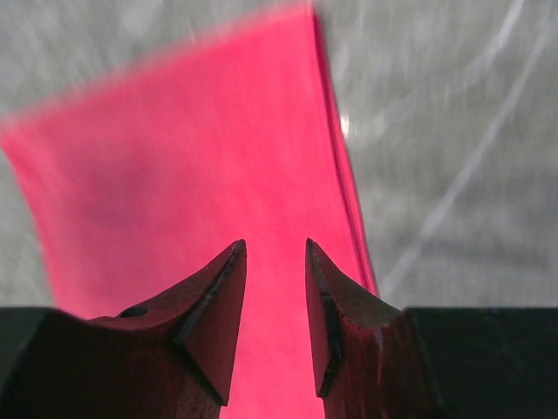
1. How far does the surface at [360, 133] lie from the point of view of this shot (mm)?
The z-distance from the camera to the surface at [360, 133] is 220 mm.
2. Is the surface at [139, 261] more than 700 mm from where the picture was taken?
No.
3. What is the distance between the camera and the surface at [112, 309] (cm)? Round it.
The surface at [112, 309] is at a depth of 30 cm.
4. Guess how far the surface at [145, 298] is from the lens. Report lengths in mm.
Looking through the camera, the surface at [145, 298] is about 290 mm away.
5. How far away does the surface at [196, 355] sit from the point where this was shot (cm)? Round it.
The camera is separated from the surface at [196, 355] by 8 cm.
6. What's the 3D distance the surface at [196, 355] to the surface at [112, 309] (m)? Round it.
Measured point to point, the surface at [196, 355] and the surface at [112, 309] are 0.27 m apart.
